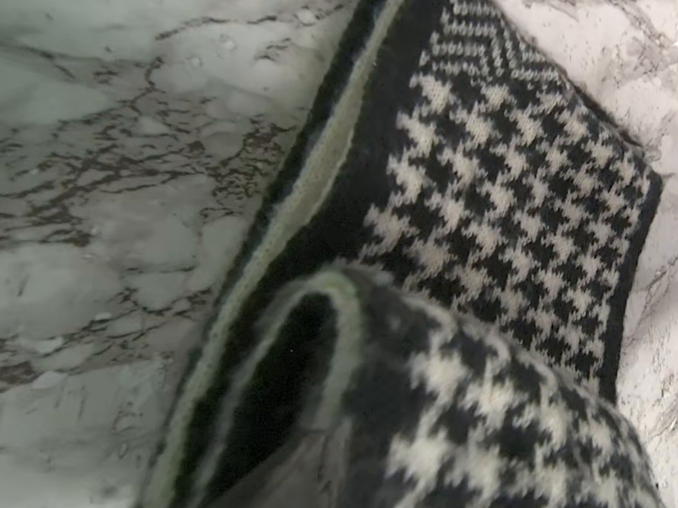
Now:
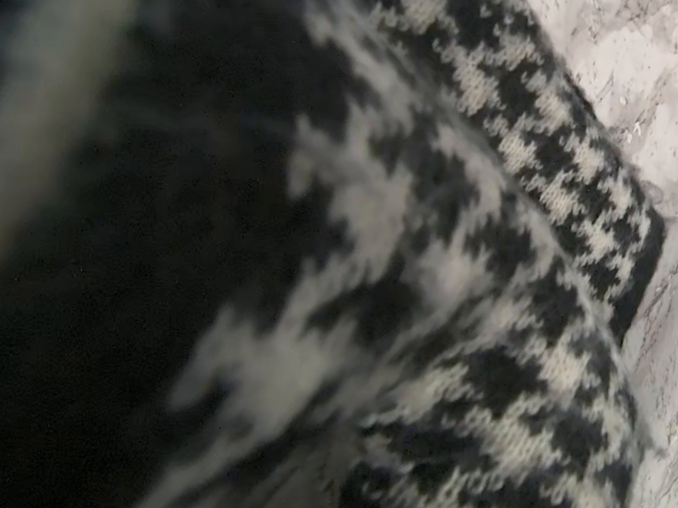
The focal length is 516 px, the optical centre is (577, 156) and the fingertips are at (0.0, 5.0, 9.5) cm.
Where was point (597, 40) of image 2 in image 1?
[619, 85]
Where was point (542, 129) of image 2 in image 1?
[569, 141]
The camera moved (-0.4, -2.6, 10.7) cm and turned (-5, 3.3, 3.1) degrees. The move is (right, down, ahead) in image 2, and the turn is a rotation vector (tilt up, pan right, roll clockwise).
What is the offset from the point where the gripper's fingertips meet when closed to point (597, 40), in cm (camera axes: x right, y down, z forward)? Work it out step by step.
Same point in image 1: (619, 85)
Lens distortion: small, but non-square pixels can throw off triangulation
Depth ≈ 24.3 cm
Right of the camera ≈ 0.9 cm
Down from the camera ≈ -5.1 cm
Offset = (right, down, depth) - fingertips = (0.9, -5.1, 24.3) - (0.0, 5.0, 9.5) = (0.9, -10.1, 14.8) cm
Would closing now pinch that exact spot? no
